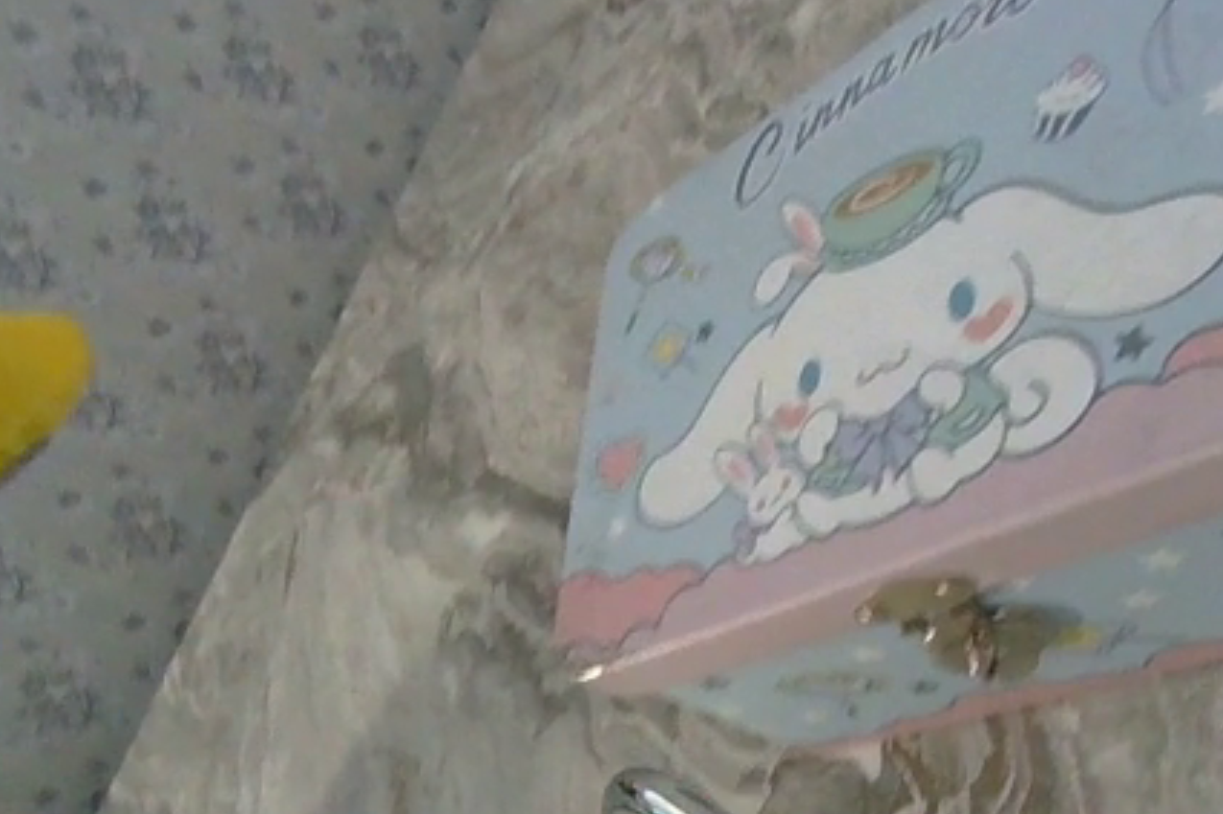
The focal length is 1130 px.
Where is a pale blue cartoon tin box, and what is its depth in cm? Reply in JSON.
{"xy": [1060, 363], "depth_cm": 17.1}
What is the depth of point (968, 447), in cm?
17.8
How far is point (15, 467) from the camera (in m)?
0.29
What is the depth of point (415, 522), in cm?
49.3
